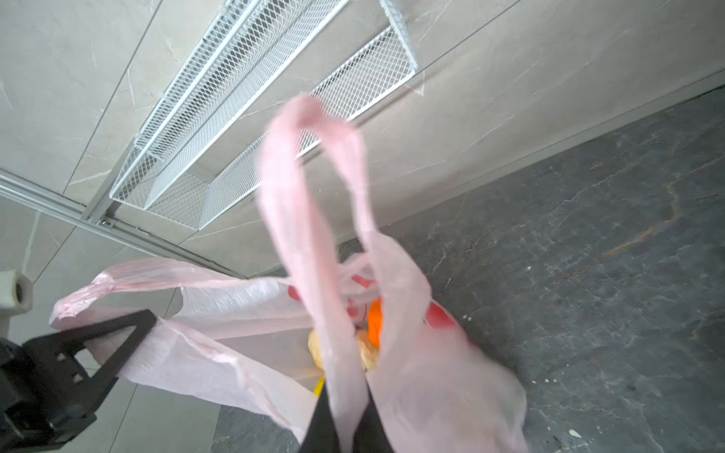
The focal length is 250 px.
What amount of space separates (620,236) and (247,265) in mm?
825

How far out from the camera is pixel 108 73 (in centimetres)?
36.2

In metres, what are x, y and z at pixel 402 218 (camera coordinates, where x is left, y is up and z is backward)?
(-0.120, 0.016, -0.546)

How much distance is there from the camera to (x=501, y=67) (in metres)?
0.345

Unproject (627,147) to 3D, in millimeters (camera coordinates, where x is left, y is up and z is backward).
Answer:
(-392, 104, -354)

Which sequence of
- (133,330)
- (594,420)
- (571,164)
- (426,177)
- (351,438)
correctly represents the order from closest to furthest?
(351,438) < (133,330) < (594,420) < (571,164) < (426,177)

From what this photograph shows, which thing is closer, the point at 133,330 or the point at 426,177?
the point at 133,330

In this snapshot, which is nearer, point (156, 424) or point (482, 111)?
point (482, 111)

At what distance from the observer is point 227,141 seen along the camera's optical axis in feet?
1.477

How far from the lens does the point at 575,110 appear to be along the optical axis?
0.386 metres

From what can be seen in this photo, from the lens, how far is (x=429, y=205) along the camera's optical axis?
519mm

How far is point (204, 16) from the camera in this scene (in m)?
0.307

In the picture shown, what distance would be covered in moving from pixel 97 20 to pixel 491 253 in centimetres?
61.2

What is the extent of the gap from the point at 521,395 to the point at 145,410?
0.771 meters

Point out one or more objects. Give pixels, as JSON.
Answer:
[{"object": "fake fruits", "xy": [375, 321]}]

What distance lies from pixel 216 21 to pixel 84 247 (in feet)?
2.053

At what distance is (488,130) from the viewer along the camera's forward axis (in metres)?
0.418

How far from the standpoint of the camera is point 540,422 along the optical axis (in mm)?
287
